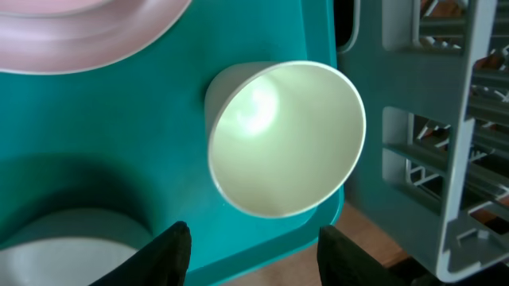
From the white cup at (x=285, y=115), the jaws are off to the left as seen in the photo.
Toward the pink plate at (x=75, y=36), the teal tray at (x=103, y=142) must move in the image in this vertical direction: up.
The correct sideways move for the gripper to avoid the teal tray at (x=103, y=142) is to the right.
Since the pink plate at (x=75, y=36) won't move, the white cup at (x=285, y=115) must go to the left in the image to meet it.
